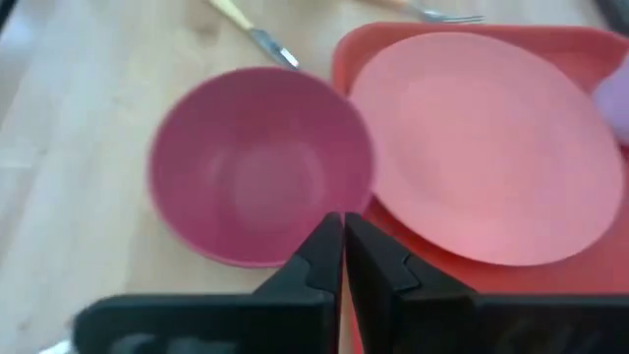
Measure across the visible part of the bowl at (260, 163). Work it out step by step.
Physical span ≈ 14.8 cm
Edge pixels: (166, 224), (349, 102)
Span in the image = √((349 - 166)² + (224 - 102)²) = 220 px
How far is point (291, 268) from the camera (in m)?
0.066
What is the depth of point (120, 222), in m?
0.260
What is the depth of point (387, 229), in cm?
27.0
